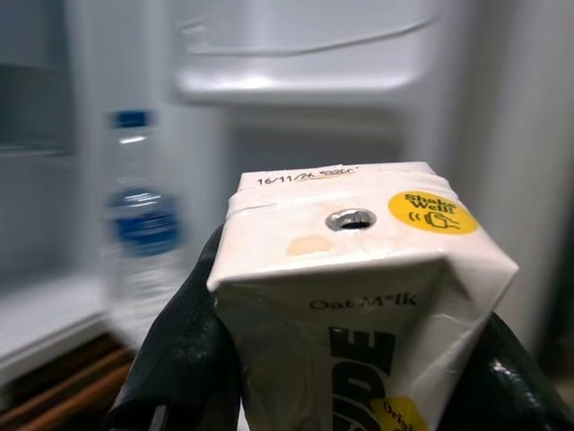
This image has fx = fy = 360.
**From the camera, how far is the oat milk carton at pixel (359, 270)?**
54 mm.

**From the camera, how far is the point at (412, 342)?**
58 mm.

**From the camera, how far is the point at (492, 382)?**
54 mm.

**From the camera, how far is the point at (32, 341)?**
383 mm.

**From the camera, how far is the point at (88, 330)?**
430 mm.

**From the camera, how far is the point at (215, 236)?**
78 mm.

